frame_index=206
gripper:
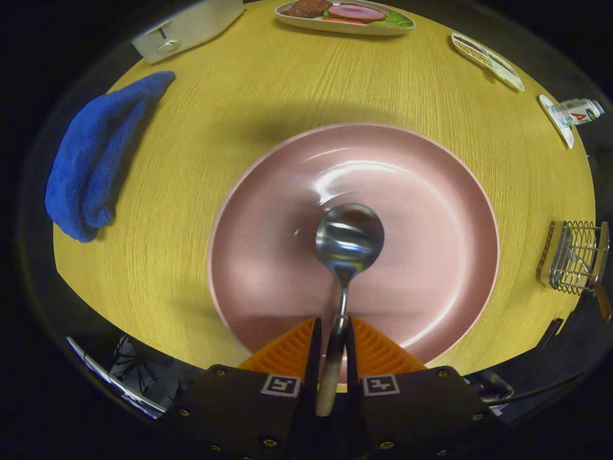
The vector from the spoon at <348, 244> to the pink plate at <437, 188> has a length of 0.080 m.
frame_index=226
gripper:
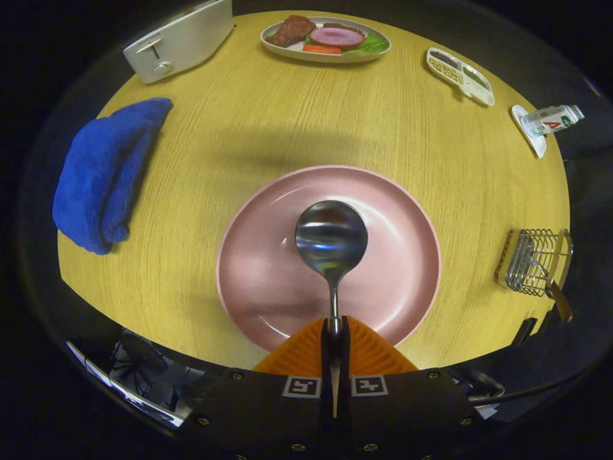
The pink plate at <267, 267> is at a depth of 0.186 m.
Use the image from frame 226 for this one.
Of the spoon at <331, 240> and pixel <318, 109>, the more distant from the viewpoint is pixel <318, 109>.
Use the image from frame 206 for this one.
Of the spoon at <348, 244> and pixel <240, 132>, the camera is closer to the spoon at <348, 244>.
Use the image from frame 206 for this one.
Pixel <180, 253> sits 0.145 m from the camera.
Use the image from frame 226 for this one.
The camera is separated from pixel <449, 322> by 0.204 m.
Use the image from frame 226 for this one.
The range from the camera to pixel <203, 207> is 0.191 m.
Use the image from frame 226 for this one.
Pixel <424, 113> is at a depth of 0.205 m.
